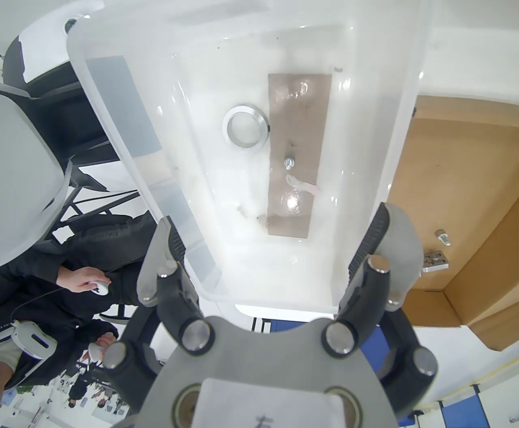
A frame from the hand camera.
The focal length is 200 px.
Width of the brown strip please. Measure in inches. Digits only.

2.3

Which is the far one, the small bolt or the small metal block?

small metal block

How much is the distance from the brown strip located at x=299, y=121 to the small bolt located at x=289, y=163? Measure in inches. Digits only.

1.8

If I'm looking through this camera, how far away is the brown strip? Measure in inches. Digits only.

8.1

